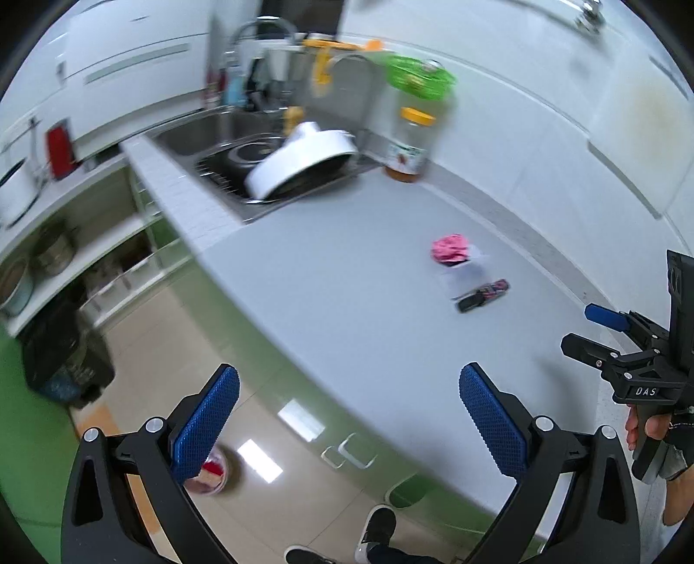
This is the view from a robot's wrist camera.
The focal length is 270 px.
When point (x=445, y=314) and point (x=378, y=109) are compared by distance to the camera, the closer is point (x=445, y=314).
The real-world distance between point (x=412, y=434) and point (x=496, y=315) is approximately 0.248 m.
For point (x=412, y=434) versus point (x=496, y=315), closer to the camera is point (x=412, y=434).
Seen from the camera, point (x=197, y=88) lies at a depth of 0.651 m.
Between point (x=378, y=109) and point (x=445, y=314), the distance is 0.568 m.
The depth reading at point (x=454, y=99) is 0.452 m.
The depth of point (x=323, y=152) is 0.399 m.
